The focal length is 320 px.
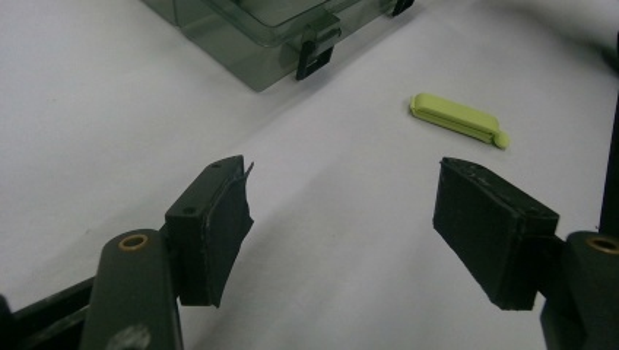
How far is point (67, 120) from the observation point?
137 millimetres

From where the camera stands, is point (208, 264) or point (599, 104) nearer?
point (208, 264)

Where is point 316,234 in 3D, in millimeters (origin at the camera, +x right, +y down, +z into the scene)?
(3, 26, 139)

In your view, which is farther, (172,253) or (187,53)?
(187,53)

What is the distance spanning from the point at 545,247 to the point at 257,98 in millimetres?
141

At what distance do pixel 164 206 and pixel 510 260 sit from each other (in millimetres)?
119

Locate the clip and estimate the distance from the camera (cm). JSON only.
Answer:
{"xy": [459, 121], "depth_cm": 18.8}

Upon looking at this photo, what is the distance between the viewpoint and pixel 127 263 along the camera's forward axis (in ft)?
0.201

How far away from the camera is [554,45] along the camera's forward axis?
0.291m

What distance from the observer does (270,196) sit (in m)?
0.143

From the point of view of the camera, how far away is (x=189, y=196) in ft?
0.250

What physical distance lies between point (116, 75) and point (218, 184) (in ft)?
0.379

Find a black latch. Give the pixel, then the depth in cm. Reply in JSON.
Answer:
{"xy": [314, 56], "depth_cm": 16.7}

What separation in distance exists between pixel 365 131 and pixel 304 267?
8.5 centimetres

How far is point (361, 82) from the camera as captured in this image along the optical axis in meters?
0.198

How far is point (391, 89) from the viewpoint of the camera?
20.2 centimetres

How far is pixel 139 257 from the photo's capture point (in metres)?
0.063

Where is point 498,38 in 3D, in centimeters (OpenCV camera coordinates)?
(16.4, -11.9, 27.3)

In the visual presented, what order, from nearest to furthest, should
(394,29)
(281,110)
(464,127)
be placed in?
(281,110), (464,127), (394,29)
